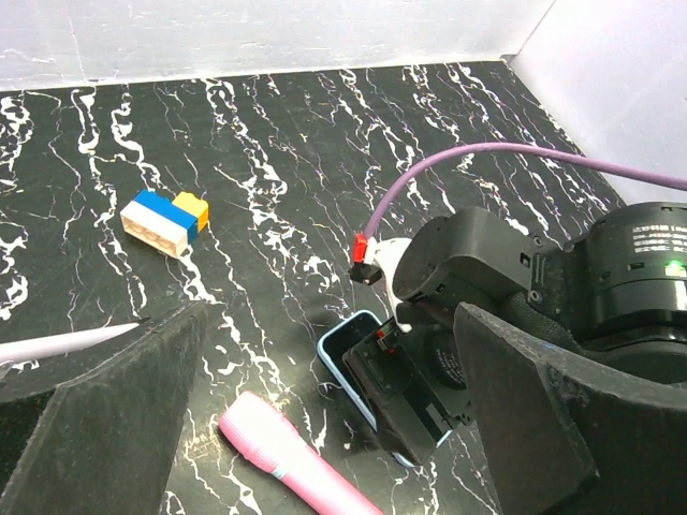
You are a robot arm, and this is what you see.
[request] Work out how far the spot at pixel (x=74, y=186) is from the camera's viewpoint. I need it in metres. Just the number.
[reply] 0.445
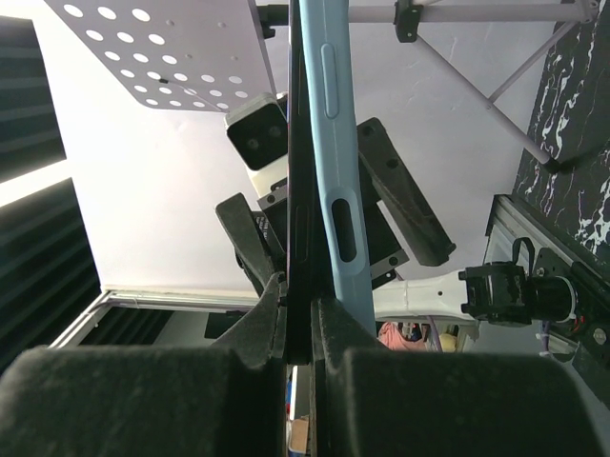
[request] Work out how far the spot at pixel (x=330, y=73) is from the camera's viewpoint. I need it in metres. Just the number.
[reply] 0.097
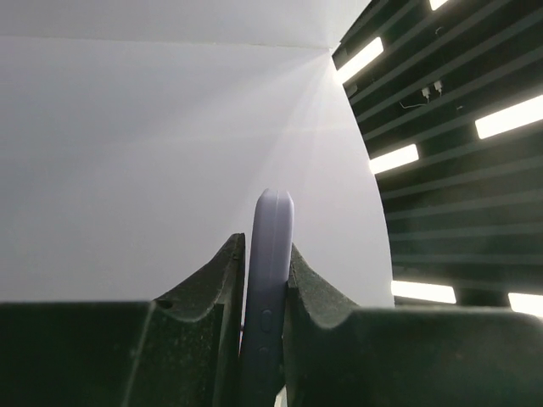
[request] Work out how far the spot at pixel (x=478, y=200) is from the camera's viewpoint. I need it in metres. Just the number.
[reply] 2.125
